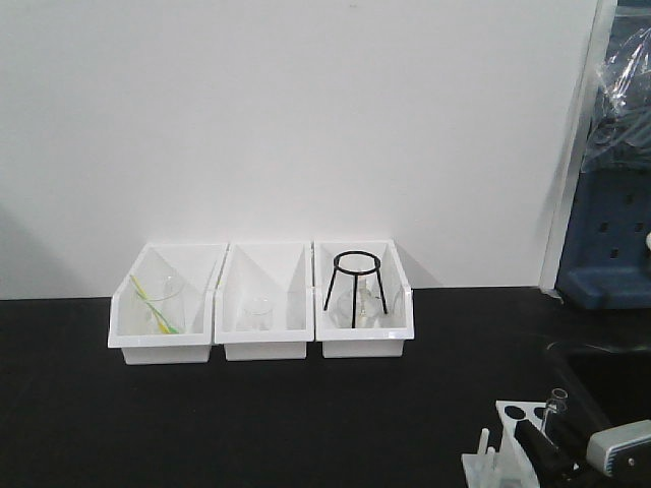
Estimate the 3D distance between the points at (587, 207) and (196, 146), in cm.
72.0
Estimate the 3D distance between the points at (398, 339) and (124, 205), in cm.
55.0
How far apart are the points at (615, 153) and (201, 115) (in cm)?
69.0
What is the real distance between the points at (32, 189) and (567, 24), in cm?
96.3
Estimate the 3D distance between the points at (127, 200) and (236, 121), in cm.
25.4
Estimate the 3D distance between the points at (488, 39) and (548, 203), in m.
0.333
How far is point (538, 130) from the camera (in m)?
0.900
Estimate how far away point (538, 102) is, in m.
0.879
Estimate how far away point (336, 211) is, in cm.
94.3
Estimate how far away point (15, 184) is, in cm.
89.1
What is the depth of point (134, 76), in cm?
83.4
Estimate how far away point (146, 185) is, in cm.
90.6
